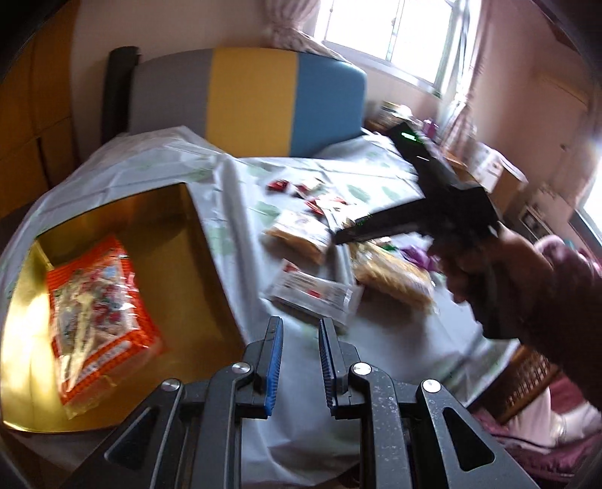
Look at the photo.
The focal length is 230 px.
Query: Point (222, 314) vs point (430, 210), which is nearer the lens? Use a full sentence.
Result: Point (222, 314) and point (430, 210) differ in depth, and the closer of them is point (430, 210).
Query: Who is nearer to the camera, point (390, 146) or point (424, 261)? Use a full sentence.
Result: Point (390, 146) and point (424, 261) differ in depth, and the closer of them is point (424, 261).
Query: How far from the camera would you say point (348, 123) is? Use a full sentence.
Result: Looking through the camera, point (348, 123) is about 37.6 inches away.
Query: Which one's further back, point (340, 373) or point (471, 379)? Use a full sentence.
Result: In terms of distance to the camera, between point (340, 373) and point (471, 379) the larger belongs to point (471, 379).
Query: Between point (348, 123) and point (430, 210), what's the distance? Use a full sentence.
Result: The estimated distance from point (430, 210) to point (348, 123) is 40.8 inches.
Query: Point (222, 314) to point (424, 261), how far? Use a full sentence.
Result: The real-world distance between point (222, 314) and point (424, 261) is approximately 10.2 inches.
